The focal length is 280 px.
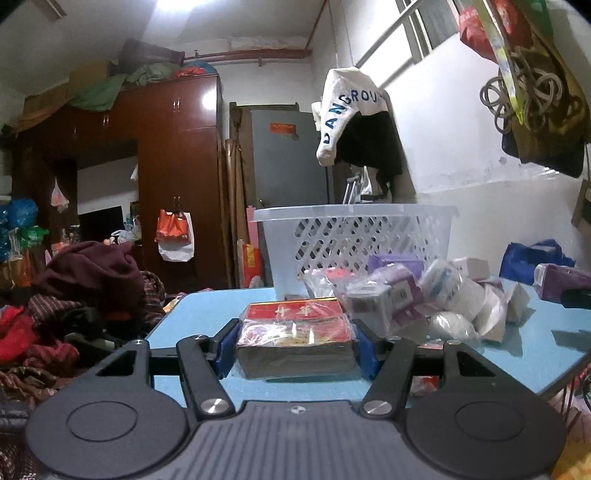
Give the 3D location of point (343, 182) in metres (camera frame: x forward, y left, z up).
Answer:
(2.581, -0.465, 0.779)

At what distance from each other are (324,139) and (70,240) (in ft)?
9.268

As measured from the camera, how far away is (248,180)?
272.3 centimetres

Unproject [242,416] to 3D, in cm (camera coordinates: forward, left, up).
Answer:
(5.7, 1.3, -3.7)

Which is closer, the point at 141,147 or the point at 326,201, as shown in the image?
the point at 141,147

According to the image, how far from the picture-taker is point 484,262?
272mm

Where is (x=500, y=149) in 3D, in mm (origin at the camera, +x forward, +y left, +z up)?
(694, -710, 392)

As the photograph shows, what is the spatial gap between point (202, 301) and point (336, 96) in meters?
1.259

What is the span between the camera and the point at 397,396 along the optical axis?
63 mm

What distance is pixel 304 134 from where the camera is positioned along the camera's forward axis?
266.5 cm

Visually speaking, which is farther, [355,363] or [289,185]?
[289,185]

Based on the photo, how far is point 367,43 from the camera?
139.7 cm

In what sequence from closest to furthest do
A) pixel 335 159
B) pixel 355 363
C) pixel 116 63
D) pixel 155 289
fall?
pixel 355 363 → pixel 155 289 → pixel 335 159 → pixel 116 63

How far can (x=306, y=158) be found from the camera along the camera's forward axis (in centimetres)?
272.0

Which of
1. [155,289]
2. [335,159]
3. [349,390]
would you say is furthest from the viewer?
[335,159]

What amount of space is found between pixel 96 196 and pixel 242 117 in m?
1.937

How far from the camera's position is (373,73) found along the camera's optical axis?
143.8cm

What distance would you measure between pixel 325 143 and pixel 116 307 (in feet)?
3.763

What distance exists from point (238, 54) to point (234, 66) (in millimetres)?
180

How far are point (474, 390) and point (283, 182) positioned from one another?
9.155 ft

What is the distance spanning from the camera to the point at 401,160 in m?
1.349

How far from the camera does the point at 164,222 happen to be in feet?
7.203

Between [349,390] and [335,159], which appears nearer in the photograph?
[349,390]
